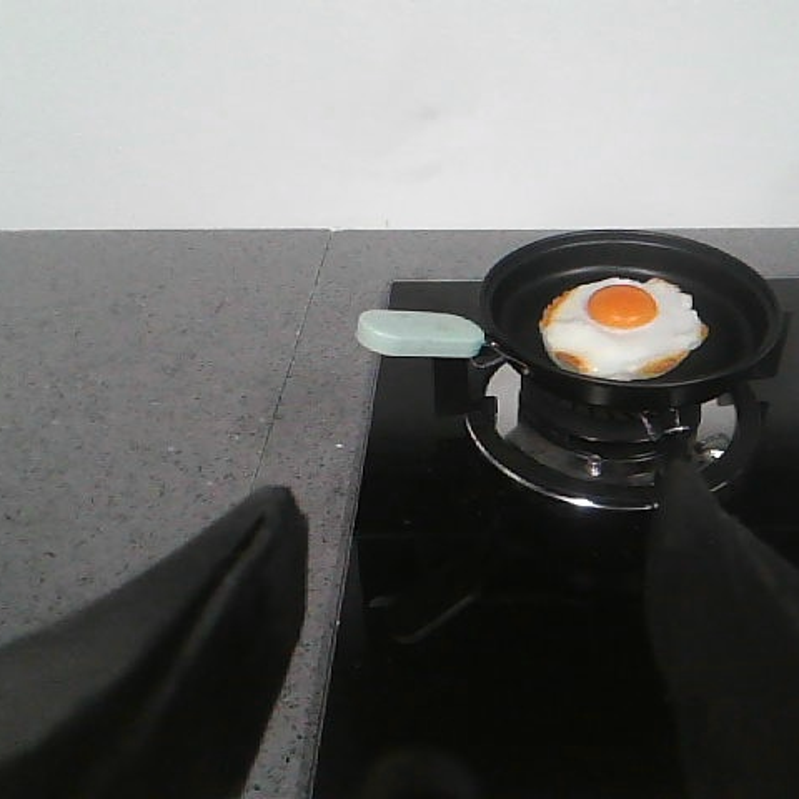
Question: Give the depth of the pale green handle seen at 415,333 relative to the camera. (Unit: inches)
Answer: Maybe 14.8 inches.

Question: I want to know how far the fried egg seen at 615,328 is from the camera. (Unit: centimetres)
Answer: The depth is 45.2 centimetres.

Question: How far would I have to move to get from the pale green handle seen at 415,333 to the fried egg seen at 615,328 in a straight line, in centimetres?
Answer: roughly 12.8 centimetres

